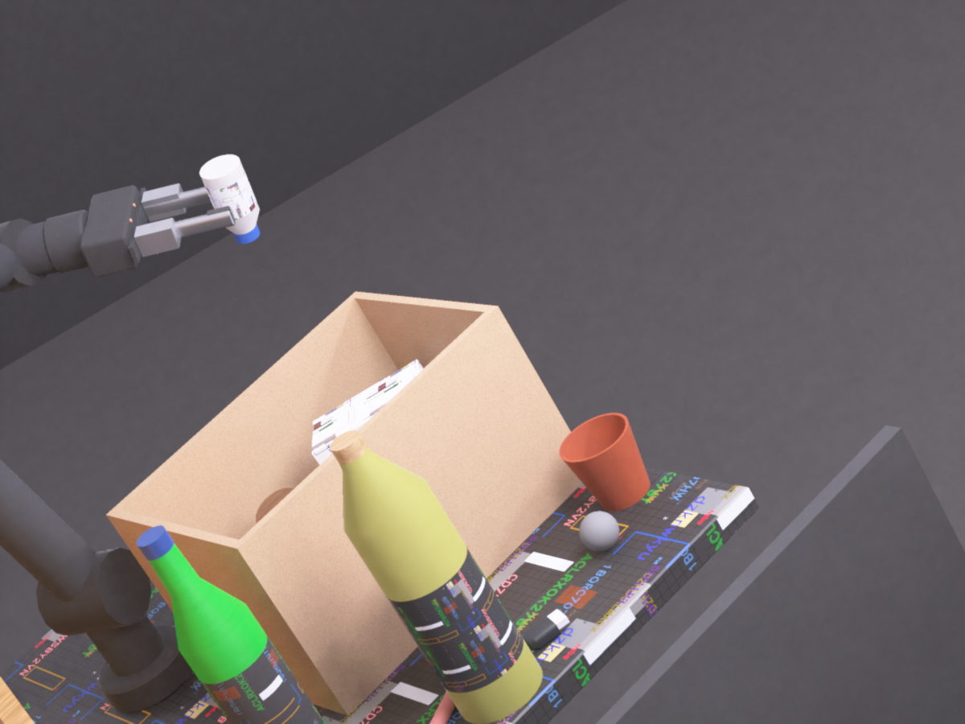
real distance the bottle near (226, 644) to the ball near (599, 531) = 0.40 metres
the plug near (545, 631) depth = 2.56 metres
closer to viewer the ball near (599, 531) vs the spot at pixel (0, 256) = the ball near (599, 531)
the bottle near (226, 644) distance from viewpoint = 2.48 metres
